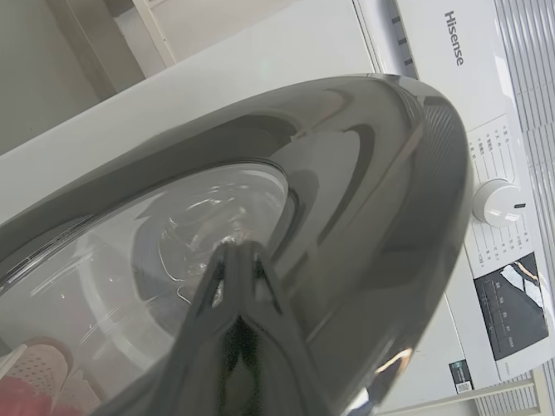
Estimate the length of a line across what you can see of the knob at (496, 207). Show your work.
Real size ≈ 4.8 cm
Edges: (488, 224), (509, 182)
Size in the image = √((509 - 488)² + (224 - 182)²) = 47 px
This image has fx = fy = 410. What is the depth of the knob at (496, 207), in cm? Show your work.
Depth = focal length × real size / size in the image = 410 × 4.8 / 47 = 41.9 cm
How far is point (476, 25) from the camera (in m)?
0.342
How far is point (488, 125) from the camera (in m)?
0.380
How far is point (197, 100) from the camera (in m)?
0.390
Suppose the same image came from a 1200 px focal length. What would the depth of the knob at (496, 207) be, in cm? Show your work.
Depth = focal length × real size / size in the image = 1200 × 4.8 / 47 = 122.6 cm
